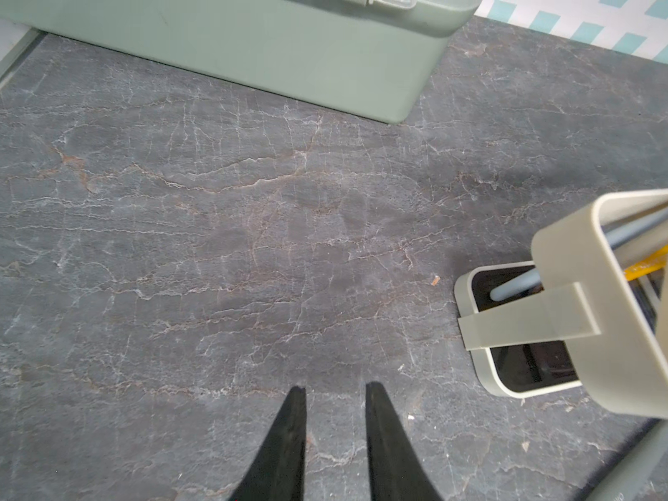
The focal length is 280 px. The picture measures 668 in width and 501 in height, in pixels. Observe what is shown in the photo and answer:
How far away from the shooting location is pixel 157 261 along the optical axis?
19.8 centimetres

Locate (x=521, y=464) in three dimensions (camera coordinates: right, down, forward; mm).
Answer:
(118, 127, 180)

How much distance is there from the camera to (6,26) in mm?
247

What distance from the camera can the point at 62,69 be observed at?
244 millimetres

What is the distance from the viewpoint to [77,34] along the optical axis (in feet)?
0.79

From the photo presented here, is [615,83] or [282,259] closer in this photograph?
[282,259]

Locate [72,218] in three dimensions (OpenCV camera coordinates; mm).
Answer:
(-188, -22, 202)

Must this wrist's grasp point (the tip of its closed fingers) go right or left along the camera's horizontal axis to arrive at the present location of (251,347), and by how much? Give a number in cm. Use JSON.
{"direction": "left", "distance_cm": 5.5}

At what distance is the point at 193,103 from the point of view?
24.7 cm

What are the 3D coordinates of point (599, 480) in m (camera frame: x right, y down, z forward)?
(0.170, 0.138, 0.182)

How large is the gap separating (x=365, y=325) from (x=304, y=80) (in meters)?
0.19

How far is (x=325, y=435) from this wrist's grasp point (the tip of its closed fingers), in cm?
9.6

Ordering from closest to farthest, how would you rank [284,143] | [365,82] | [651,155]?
[365,82] → [284,143] → [651,155]

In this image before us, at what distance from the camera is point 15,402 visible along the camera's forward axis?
163mm

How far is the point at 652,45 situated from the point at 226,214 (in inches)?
23.09

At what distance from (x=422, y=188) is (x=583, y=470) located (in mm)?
210

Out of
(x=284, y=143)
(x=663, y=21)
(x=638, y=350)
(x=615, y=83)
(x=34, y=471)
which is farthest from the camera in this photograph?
(x=663, y=21)

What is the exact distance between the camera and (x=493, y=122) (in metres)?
0.28

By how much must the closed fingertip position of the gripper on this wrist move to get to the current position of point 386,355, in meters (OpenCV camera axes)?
(0.036, 0.019, 0.097)

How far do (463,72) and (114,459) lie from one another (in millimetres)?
417

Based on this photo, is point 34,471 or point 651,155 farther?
point 651,155

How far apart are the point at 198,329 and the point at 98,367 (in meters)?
0.06

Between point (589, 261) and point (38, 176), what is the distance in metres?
0.34

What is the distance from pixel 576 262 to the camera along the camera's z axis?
0.384 ft

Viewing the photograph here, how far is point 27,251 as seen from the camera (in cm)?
19.1

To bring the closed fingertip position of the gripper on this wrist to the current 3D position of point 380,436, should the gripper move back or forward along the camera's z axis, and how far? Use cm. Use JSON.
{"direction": "back", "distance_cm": 2.5}

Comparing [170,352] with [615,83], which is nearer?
[170,352]
